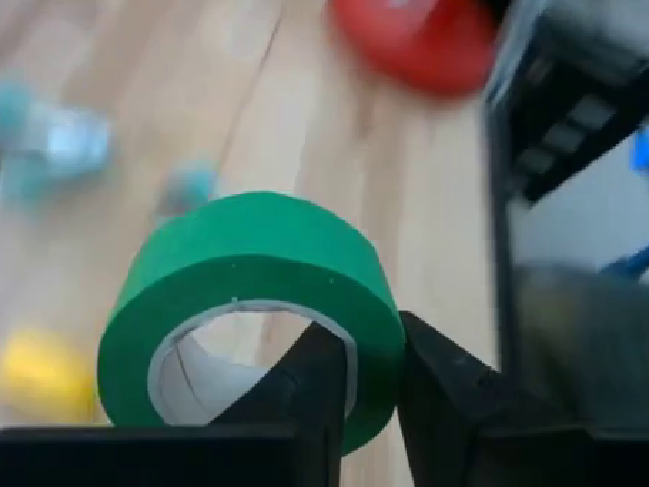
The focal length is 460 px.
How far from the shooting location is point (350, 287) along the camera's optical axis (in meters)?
0.08

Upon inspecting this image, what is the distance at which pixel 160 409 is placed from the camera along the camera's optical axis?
0.09 m

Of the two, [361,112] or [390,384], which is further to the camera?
[361,112]

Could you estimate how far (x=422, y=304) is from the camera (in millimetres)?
304

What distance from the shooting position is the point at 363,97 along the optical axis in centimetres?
38.4

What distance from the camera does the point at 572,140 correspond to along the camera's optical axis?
1.774 ft

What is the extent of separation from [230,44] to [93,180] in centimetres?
16.2

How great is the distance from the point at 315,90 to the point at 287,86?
0.079 ft

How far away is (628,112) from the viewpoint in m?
0.50

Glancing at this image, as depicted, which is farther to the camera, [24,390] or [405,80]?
[405,80]

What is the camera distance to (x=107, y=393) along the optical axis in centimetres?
8.9

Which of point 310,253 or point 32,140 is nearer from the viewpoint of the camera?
point 310,253

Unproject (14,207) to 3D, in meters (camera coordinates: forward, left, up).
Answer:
(0.235, 0.158, 0.018)

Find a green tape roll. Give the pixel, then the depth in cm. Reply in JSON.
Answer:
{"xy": [244, 260], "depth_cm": 8.0}

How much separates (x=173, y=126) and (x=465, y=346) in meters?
0.24

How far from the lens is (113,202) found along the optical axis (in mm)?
259

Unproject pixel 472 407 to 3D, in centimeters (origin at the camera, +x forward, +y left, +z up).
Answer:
(6.2, -2.0, -2.2)

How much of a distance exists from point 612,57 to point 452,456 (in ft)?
1.79
